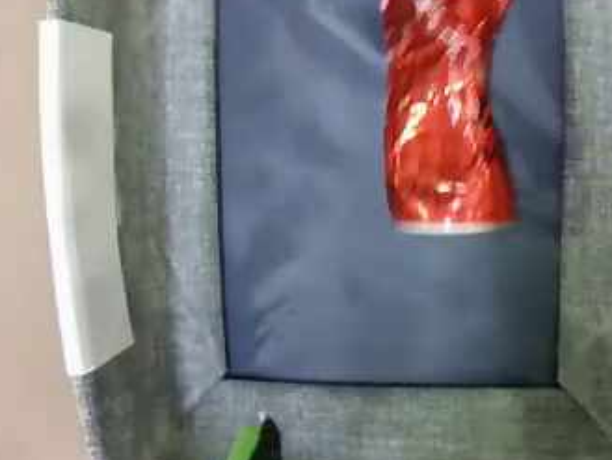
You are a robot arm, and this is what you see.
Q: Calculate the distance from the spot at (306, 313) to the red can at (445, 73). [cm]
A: ~13 centimeters
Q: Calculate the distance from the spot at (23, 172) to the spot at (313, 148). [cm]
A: ~16 centimeters
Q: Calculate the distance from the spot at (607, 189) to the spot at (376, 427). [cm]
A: ~15 centimeters
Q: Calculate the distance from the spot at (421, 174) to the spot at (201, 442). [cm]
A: ~16 centimeters
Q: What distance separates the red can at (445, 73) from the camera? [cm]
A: Maybe 25 centimeters.
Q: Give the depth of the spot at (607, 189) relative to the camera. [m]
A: That's 0.26 meters.
